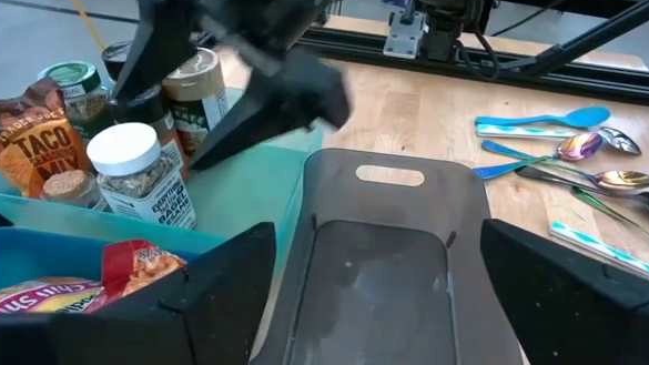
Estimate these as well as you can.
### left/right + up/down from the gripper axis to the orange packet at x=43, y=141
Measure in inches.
Left by 9.9 inches and down by 0.8 inches

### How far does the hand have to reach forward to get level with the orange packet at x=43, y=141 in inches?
7.1 inches

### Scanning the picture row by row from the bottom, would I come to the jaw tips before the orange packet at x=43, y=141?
Yes

